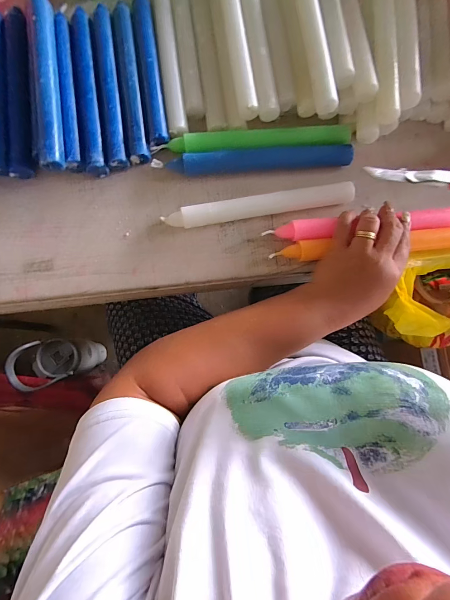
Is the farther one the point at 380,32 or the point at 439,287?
the point at 439,287

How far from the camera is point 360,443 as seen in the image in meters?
0.200

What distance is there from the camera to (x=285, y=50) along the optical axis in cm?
33.2

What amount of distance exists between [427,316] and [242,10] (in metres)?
0.429

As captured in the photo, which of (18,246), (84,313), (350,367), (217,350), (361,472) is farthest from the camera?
(84,313)

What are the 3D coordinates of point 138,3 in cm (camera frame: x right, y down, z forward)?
(-10.2, -35.0, 35.2)

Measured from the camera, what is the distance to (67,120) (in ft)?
1.034

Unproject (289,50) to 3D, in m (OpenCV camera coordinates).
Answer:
(0.072, -0.278, 0.332)

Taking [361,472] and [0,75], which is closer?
[361,472]

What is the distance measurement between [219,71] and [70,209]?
0.760 ft

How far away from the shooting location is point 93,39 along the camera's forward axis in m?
0.339

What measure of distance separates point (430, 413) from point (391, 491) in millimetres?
62

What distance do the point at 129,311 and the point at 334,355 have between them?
321 mm

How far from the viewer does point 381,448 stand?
0.634ft

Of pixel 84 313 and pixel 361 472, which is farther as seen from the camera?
pixel 84 313

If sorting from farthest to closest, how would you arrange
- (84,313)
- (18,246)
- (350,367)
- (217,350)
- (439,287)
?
1. (84,313)
2. (439,287)
3. (18,246)
4. (217,350)
5. (350,367)

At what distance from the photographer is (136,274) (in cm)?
32.5

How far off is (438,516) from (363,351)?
0.293 metres

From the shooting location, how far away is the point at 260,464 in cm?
18.0

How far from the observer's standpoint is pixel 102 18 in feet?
1.132

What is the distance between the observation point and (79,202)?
1.069ft

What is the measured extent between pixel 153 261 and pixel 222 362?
0.135 metres

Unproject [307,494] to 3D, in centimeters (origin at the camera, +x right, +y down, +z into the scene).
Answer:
(4.7, 11.1, 17.0)
